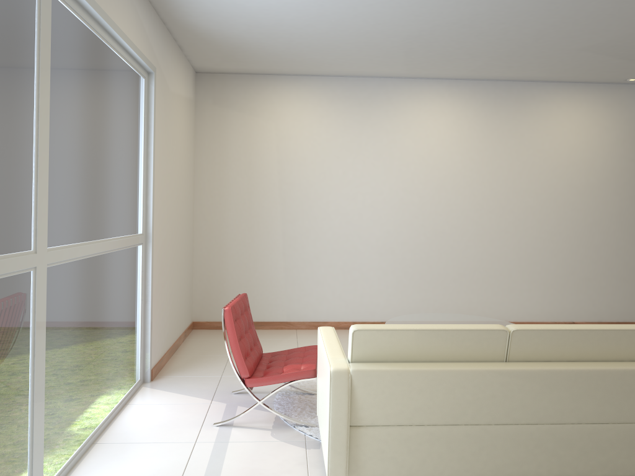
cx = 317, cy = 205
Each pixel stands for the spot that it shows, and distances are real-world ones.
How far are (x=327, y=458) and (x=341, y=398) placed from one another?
31 cm

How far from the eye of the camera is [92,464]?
3.17 meters

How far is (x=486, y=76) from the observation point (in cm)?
687

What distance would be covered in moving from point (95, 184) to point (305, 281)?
377cm

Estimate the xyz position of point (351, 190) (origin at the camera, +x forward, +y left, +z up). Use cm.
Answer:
(692, -43, 19)

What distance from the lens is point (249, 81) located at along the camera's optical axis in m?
6.86

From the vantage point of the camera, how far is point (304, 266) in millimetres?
6878

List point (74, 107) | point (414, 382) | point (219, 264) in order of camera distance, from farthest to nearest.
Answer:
point (219, 264)
point (74, 107)
point (414, 382)

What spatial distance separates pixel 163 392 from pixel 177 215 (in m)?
1.96

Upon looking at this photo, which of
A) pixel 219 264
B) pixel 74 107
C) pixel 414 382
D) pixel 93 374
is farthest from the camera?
pixel 219 264

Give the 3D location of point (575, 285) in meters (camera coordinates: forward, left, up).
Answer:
(7.07, -3.32, -1.03)

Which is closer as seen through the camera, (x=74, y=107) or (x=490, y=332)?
(x=490, y=332)

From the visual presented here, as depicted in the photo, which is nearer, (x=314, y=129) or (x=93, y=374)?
(x=93, y=374)

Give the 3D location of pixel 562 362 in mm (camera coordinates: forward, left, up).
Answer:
(2720, -1212, -780)

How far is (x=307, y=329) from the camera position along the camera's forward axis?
22.5 ft

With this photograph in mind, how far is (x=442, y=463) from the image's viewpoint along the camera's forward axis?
8.89 feet

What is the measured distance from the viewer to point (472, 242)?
700 cm

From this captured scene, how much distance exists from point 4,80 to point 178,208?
140 inches

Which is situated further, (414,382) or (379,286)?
(379,286)

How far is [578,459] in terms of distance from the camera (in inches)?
108

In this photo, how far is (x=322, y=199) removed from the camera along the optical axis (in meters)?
6.90

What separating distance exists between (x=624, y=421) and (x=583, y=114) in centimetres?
528

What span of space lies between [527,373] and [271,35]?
3.96 meters
